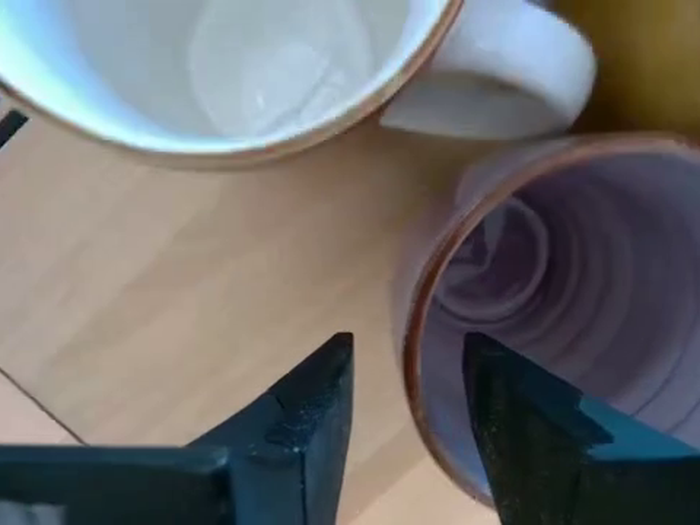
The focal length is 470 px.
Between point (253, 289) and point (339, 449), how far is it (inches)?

roughly 4.8 inches

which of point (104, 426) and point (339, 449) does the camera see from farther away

point (104, 426)

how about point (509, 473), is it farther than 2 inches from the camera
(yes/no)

yes

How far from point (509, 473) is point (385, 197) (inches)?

roughly 5.2 inches

